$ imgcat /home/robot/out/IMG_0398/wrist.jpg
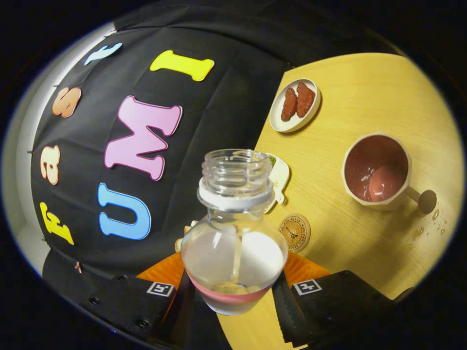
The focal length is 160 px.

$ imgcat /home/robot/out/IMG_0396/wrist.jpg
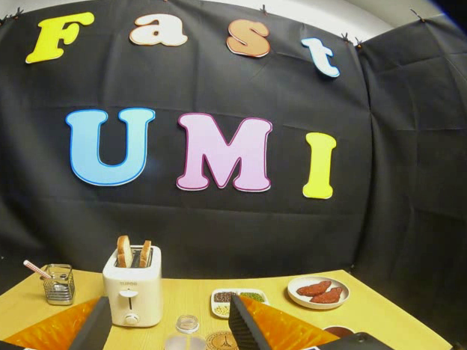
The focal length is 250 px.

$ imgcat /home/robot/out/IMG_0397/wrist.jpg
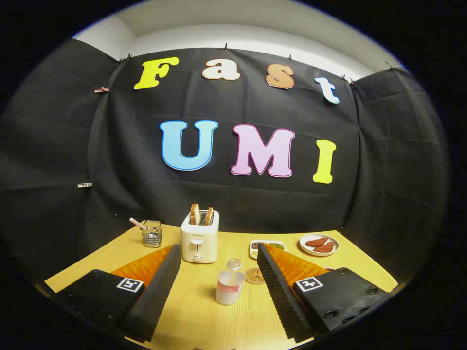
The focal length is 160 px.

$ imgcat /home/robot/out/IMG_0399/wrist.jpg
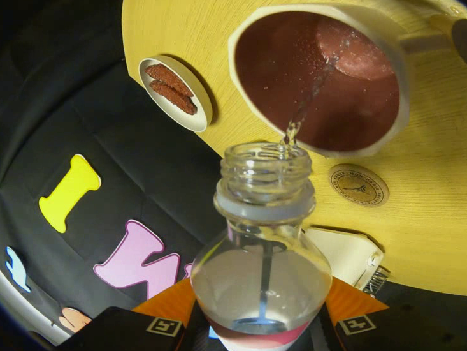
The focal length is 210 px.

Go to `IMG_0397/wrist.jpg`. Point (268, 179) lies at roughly 86 centimetres from the camera.
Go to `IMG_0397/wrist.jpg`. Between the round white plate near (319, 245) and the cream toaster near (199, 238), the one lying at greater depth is the round white plate.
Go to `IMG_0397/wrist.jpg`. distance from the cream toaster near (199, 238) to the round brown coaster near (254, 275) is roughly 23 centimetres
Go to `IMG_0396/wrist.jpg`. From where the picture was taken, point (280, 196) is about 95 centimetres away.
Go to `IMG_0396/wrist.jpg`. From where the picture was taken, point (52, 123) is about 68 centimetres away.
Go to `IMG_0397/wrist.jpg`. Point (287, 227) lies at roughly 89 centimetres from the camera.
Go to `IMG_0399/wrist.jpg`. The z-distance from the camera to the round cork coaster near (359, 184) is 26 centimetres.
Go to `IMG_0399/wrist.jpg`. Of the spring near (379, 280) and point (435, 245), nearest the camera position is point (435, 245).
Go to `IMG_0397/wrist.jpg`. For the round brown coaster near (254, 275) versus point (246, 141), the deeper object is point (246, 141).
